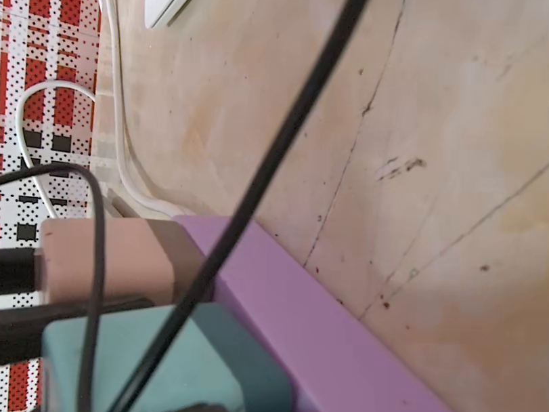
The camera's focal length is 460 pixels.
1. Of the point at (504, 43) and the point at (370, 266), which is a longer way from the camera?
Options: the point at (370, 266) | the point at (504, 43)
the point at (370, 266)
2. Of the point at (391, 322) and the point at (173, 145), which is a longer way from the camera?
Options: the point at (391, 322) | the point at (173, 145)
the point at (173, 145)
3. Along the viewing direction, how far away is the point at (399, 207)?
Options: 121 millimeters | 1244 millimeters | 572 millimeters | 263 millimeters
121 millimeters
